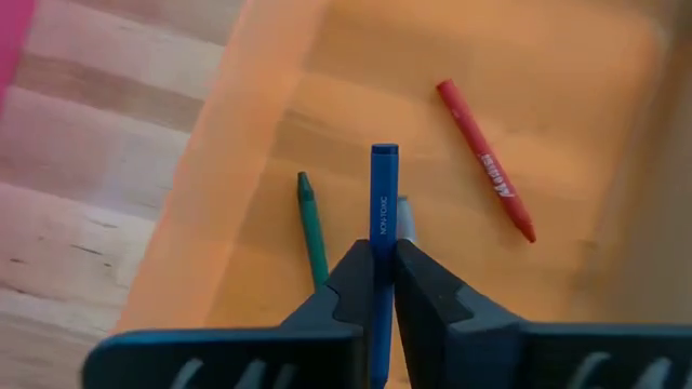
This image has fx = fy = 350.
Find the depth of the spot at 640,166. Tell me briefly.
Seen from the camera, the spot at 640,166 lies at a depth of 17.5 centimeters.
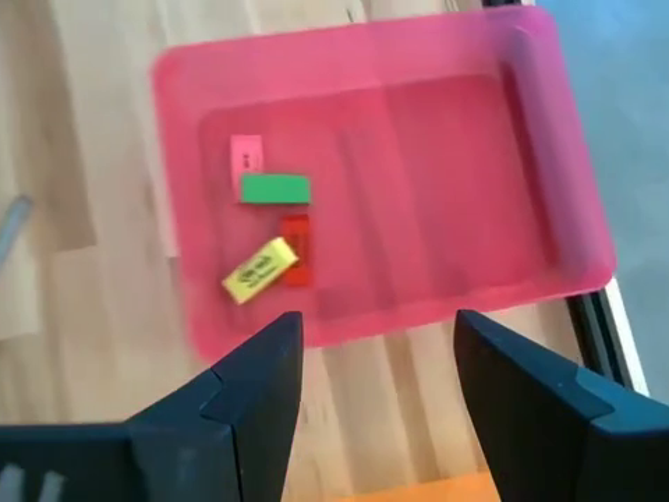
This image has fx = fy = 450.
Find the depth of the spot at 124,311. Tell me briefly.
Seen from the camera, the spot at 124,311 lies at a depth of 30.8 centimeters.
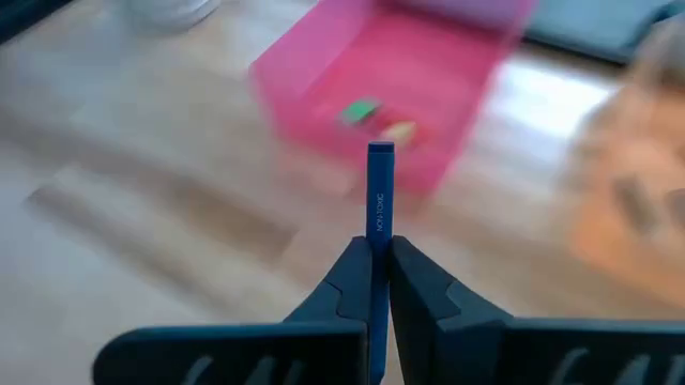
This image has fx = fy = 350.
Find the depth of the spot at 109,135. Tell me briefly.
Seen from the camera, the spot at 109,135 lies at a depth of 35.6 centimeters.
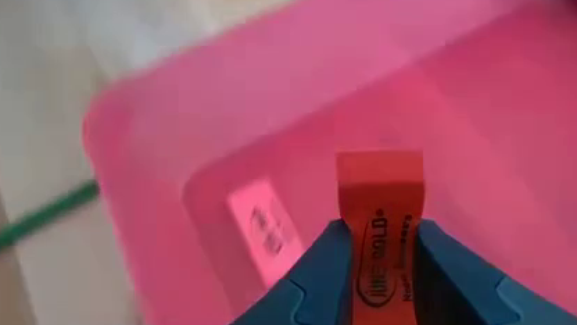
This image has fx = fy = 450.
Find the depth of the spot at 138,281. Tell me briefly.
Seen from the camera, the spot at 138,281 lies at a depth of 21.9 centimeters.
